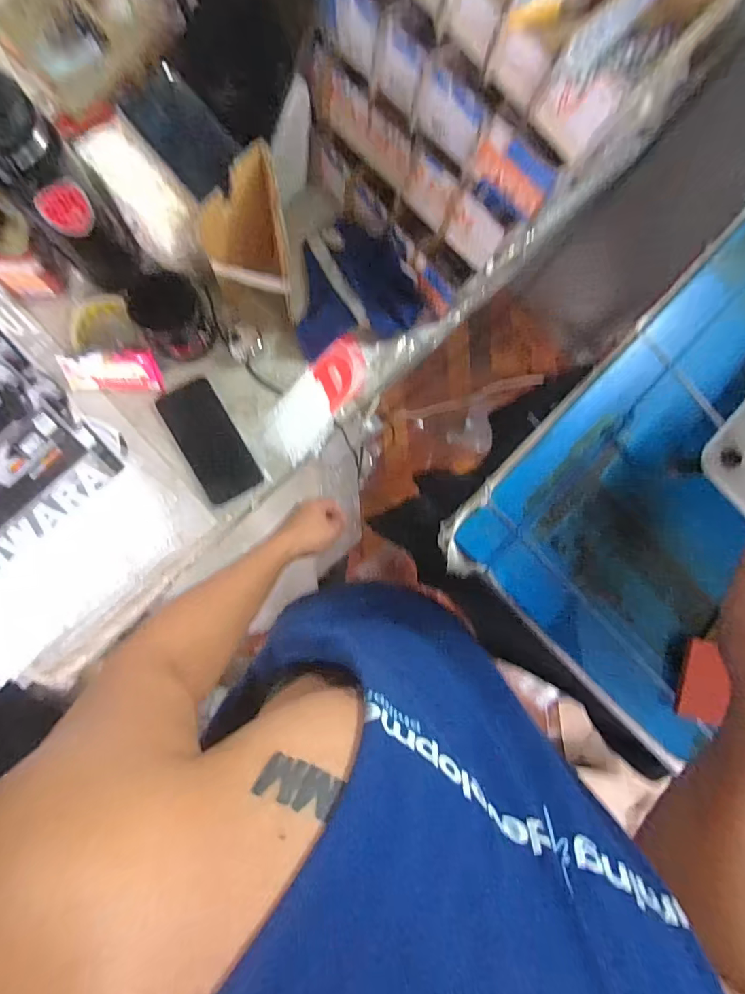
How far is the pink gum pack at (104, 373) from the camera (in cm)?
59.4
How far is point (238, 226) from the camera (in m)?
0.50
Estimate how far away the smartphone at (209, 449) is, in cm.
62.4
